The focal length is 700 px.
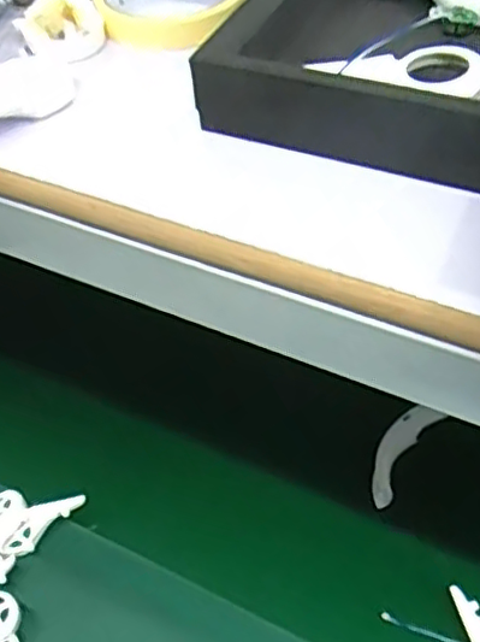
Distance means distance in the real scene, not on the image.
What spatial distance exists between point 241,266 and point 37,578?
0.496 m

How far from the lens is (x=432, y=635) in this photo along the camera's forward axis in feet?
1.988

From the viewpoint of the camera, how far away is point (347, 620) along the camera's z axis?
2.039 feet

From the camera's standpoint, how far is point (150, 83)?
0.404 m

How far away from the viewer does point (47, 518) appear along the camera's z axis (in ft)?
2.284

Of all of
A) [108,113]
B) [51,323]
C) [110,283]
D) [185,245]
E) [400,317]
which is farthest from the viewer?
[51,323]

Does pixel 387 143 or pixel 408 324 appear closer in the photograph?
pixel 408 324

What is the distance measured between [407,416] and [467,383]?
0.451 metres

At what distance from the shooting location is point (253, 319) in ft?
1.029

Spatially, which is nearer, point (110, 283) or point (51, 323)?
point (110, 283)

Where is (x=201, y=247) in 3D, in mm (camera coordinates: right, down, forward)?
(-16, -31, 299)

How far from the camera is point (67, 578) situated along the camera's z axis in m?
0.664

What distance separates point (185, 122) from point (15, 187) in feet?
0.411

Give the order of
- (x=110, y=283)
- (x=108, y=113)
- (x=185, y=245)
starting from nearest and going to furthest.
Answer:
(x=185, y=245)
(x=110, y=283)
(x=108, y=113)

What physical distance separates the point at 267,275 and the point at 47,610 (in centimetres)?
50.0

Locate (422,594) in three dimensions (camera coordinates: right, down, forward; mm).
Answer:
(164, 245, 621)

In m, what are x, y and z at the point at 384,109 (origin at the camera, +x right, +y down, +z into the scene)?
(0.061, -0.088, 0.300)

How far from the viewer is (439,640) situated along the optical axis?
0.603 m

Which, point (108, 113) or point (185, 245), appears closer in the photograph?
point (185, 245)

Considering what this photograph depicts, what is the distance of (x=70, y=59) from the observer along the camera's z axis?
40.9 centimetres

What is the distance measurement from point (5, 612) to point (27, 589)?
3.8 centimetres

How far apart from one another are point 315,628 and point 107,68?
495 mm

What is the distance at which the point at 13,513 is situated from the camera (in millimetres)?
699
